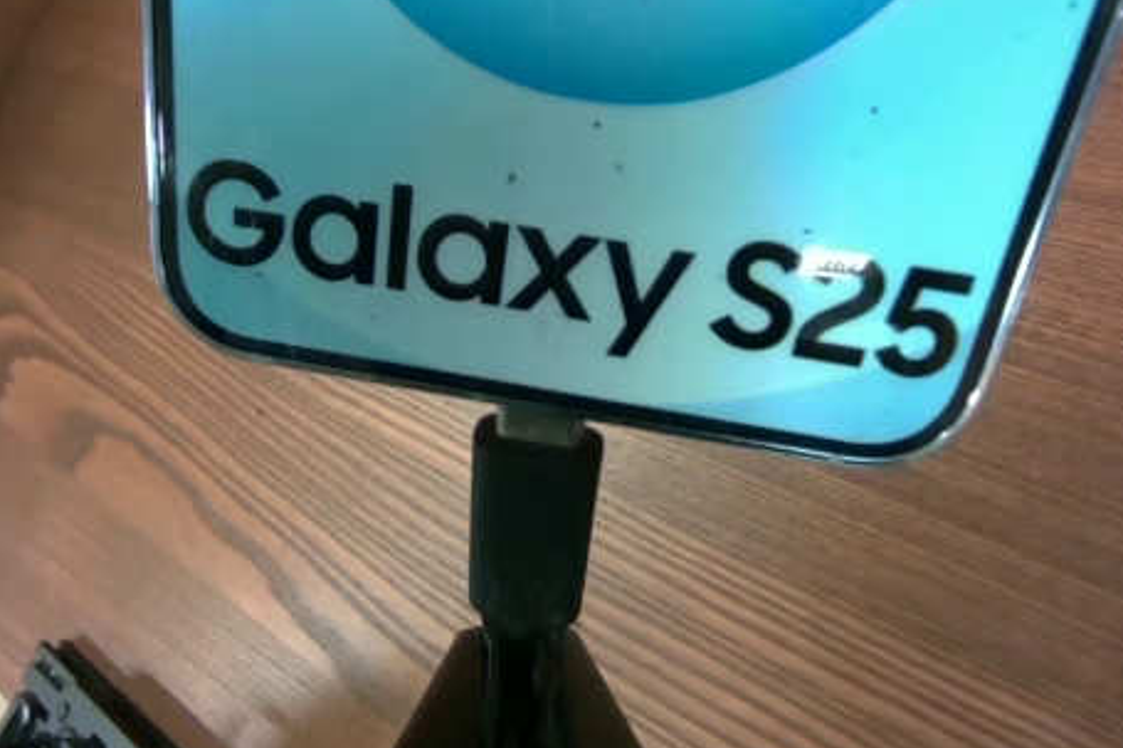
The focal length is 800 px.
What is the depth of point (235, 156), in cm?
6.2
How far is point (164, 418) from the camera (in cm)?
50.8
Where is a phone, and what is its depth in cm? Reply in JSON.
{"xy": [623, 176], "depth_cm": 5.7}
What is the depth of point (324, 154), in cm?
6.1
